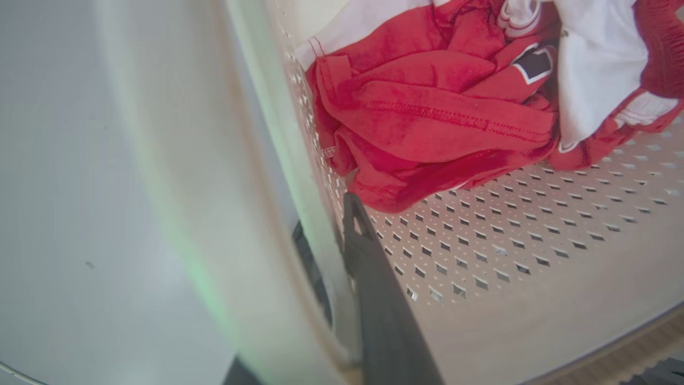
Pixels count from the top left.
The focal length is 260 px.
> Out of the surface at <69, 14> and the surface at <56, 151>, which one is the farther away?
My answer is the surface at <56, 151>.
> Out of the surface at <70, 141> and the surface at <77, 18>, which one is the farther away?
My answer is the surface at <70, 141>.
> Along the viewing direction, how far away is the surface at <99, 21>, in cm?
It's about 21.2 cm away.
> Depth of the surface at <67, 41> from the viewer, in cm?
It's about 21.1 cm away.
